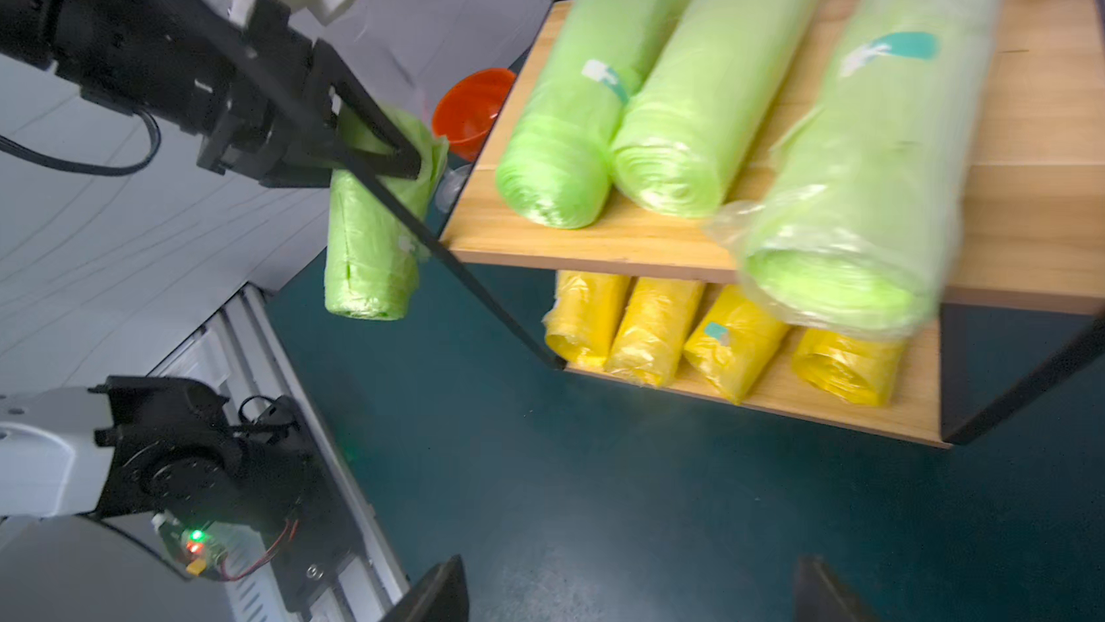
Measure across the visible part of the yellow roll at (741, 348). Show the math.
Real size ~ 5.4 cm
Edges: (701, 320), (765, 366)
Size in the image = sqrt((765 - 701)**2 + (366 - 320)**2) = 79 px
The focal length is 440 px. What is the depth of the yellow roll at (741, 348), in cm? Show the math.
Depth = focal length * real size / size in the image = 440 * 5.4 / 79 = 30.1 cm
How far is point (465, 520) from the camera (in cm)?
36.0
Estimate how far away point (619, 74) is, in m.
0.204
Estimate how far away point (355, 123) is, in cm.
26.2
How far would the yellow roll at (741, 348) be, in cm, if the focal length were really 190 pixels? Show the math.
Depth = focal length * real size / size in the image = 190 * 5.4 / 79 = 13.0 cm
